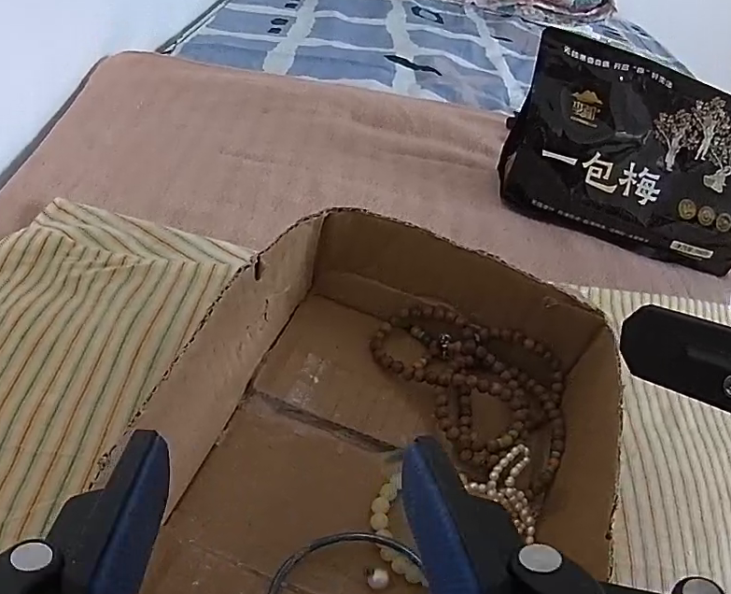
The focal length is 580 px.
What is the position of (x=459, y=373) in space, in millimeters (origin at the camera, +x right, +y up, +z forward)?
(50, -39, 297)

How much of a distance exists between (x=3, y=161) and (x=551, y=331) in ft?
1.354

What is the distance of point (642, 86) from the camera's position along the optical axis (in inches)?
15.89

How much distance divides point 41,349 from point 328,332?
153 mm

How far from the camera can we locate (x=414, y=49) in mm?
738

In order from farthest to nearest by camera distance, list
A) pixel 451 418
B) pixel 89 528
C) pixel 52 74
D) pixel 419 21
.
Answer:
pixel 419 21 > pixel 52 74 > pixel 451 418 > pixel 89 528

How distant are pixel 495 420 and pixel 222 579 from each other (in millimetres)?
153

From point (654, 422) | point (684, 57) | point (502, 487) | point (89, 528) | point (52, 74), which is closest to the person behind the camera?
point (89, 528)

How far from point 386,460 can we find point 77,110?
404 mm

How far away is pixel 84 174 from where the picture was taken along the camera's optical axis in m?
0.386

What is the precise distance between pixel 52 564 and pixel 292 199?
1.197 feet

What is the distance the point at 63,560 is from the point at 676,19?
193.6 cm

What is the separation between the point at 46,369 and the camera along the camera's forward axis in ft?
0.841

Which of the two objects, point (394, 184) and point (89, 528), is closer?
point (89, 528)

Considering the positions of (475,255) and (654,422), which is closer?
(475,255)

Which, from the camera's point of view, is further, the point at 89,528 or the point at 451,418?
the point at 451,418

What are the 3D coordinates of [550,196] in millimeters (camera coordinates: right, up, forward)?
(152, 80, 447)

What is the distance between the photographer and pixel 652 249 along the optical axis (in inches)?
17.81

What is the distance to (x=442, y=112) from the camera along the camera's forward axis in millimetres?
560

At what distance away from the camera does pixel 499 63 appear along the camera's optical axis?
0.793 m

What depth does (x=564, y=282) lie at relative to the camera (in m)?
0.401

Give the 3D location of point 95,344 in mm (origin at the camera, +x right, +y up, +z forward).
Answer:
(-139, -25, 275)

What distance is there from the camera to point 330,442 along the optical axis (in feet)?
0.858
